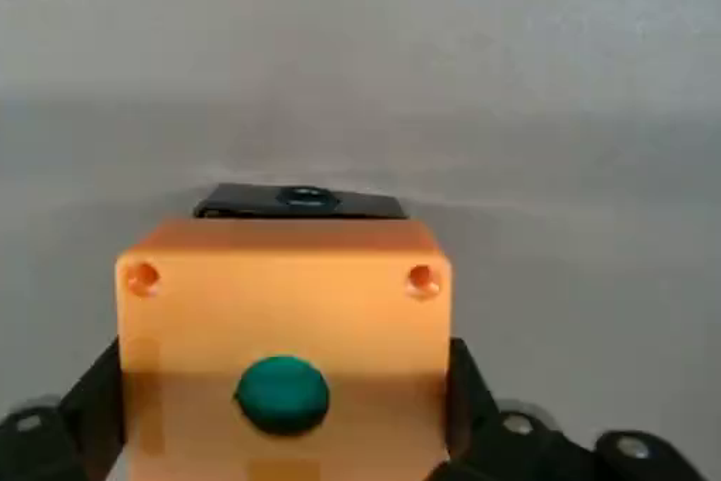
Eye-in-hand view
- Give me the side offset to the orange box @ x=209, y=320, measured from the fingertips. Answer in millimeters. A rough figure will do.
- left 17mm
- Looking at this frame, how far are the fingertips from the green button?
a. 30mm b. 17mm
- a. 30mm
